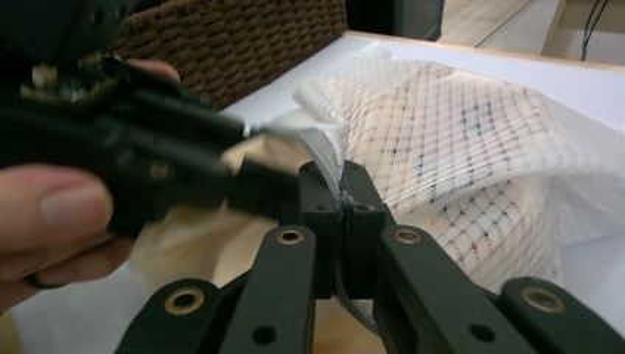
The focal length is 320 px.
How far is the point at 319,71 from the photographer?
0.422 metres

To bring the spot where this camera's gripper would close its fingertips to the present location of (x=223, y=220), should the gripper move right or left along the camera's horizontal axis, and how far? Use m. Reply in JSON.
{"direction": "left", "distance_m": 0.048}

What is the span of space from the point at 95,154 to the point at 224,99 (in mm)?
282

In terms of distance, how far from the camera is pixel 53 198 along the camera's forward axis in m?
0.095

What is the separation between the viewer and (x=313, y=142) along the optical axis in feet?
0.360

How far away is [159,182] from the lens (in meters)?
0.110

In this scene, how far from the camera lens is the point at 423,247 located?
69 mm

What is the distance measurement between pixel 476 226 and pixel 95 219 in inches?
5.74

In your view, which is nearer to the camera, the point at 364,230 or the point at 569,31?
the point at 364,230

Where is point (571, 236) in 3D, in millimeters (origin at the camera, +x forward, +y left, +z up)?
(191, -156, -36)

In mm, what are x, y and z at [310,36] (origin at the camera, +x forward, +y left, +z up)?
(437, 2, 192)

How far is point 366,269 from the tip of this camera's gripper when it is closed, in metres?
0.036

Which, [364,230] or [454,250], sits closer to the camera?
[364,230]

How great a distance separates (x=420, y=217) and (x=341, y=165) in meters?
0.066

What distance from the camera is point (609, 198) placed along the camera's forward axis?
7.26 inches

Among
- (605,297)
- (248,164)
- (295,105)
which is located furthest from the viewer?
(295,105)

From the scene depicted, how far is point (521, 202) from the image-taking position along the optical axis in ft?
0.486

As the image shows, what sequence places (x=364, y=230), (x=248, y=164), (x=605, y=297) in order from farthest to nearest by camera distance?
(x=605, y=297) > (x=248, y=164) > (x=364, y=230)

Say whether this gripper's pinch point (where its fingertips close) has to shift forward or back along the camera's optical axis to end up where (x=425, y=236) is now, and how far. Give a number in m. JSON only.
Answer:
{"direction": "back", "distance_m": 0.040}

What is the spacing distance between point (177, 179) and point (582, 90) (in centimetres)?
37.0

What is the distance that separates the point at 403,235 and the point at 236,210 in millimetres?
79

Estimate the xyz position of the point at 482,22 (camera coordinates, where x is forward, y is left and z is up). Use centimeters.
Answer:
(175.2, -94.1, 84.7)

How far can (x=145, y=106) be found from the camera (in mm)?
135

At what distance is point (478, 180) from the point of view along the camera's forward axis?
152mm

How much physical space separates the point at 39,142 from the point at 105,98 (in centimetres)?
2.9

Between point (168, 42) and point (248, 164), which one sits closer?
point (248, 164)

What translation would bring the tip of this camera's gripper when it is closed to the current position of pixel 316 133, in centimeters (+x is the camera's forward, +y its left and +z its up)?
(0.6, 0.7, 2.2)
